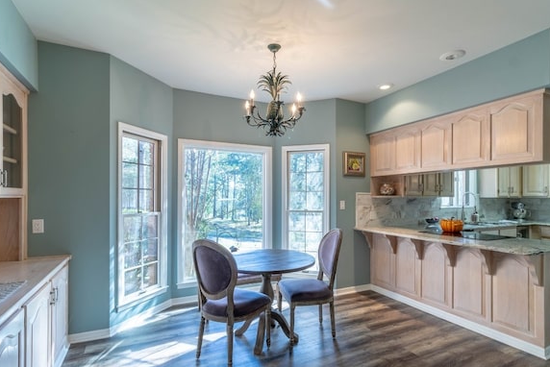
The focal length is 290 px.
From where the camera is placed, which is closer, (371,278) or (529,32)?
(529,32)

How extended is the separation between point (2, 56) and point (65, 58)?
0.81 metres

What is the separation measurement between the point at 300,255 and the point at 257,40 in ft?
6.78

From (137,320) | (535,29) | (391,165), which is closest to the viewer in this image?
(535,29)

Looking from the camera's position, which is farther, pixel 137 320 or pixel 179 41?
pixel 137 320

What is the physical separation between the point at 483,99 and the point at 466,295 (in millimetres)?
2005

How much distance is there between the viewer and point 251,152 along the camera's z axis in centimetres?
414

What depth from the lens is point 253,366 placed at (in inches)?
91.7

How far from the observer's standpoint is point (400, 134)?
3.98m

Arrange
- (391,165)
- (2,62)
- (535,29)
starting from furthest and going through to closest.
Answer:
(391,165)
(535,29)
(2,62)

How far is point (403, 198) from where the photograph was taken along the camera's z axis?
452 centimetres

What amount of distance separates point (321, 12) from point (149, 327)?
3.29 metres

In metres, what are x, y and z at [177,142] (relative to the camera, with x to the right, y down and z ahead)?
(-1.21, -0.51, 3.69)

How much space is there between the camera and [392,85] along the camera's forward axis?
367cm

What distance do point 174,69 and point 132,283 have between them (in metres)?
2.34

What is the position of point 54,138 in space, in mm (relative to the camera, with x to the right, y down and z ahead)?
(-1952, -394, 2640)

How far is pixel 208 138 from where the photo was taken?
387cm

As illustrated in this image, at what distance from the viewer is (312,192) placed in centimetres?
422

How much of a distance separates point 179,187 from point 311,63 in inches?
83.5

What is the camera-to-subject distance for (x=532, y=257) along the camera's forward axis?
2.44 meters

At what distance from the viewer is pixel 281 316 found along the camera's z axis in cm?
284

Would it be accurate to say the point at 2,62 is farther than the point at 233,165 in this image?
No

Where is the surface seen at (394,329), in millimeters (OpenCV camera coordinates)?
(1234, 1501, 2997)
